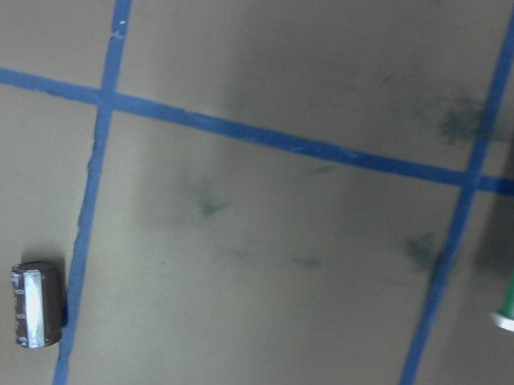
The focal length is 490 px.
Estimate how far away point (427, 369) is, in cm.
35.2
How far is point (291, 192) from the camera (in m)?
0.330
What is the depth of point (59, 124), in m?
0.324
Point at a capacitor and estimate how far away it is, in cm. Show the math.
Position in the image: (36, 281)
Opposite edges: (35, 261), (41, 346)
Size in the image = √((41 − 35)² + (346 − 261)²) = 85 px
Real size ≈ 5.8 cm
Depth = focal length × real size ÷ size in the image = 490 × 5.8 ÷ 85 = 33.4 cm
